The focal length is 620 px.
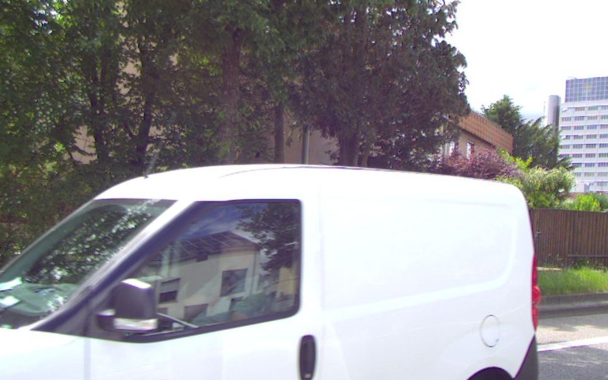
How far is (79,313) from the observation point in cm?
286

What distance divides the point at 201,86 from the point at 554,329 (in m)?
9.63

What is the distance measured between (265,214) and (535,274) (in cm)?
179

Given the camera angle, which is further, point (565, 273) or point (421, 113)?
point (421, 113)

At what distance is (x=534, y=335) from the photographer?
12.8ft

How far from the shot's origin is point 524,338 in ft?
12.6

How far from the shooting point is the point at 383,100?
13287 mm

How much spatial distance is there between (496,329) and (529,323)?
0.33 meters

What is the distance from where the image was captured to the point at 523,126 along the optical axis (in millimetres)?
40534

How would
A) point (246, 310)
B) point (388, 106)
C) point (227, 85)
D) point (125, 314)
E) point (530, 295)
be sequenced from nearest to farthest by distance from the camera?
point (246, 310) < point (125, 314) < point (530, 295) < point (227, 85) < point (388, 106)

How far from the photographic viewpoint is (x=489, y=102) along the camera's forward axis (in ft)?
134

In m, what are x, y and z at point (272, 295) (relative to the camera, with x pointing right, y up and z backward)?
(-0.14, -0.45, -2.74)

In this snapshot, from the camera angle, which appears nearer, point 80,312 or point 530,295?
point 80,312

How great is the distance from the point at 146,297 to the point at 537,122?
39778mm

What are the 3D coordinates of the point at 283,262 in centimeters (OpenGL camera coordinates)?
(-11, -34, -306)

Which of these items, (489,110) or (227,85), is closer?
(227,85)

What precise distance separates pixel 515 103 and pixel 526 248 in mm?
39152

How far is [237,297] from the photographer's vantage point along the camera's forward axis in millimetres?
2787

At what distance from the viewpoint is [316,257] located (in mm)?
3674

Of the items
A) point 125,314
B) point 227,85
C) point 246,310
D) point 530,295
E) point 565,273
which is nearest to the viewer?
point 246,310

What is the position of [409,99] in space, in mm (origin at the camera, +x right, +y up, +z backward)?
(2315, 1920, -14242)

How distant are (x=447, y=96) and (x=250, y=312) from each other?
12041mm

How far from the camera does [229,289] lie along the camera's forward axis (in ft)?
9.36
